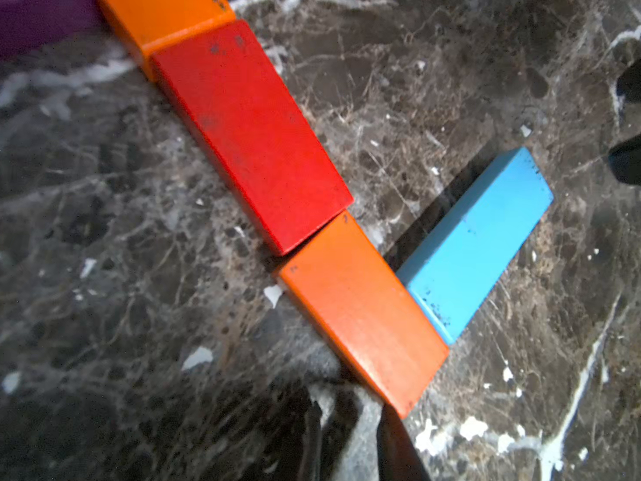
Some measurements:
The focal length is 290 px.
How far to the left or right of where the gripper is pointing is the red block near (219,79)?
3.5 centimeters left
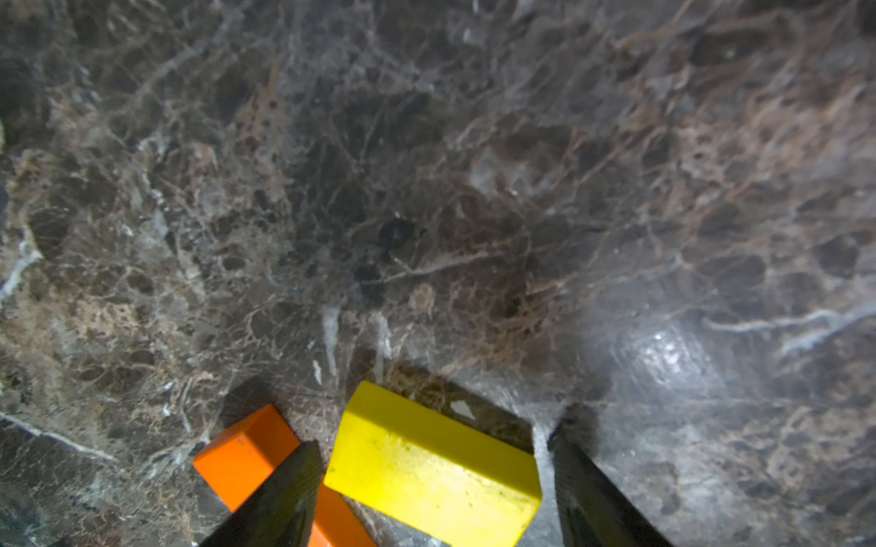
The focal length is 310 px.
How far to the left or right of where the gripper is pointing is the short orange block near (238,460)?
6.5 centimeters left
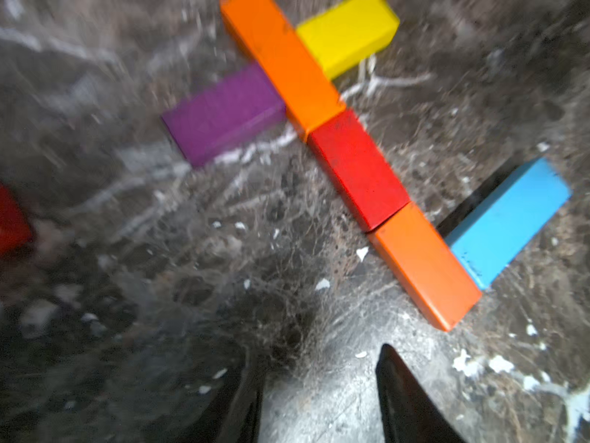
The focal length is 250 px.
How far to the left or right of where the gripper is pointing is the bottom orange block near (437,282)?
6.4 centimeters right
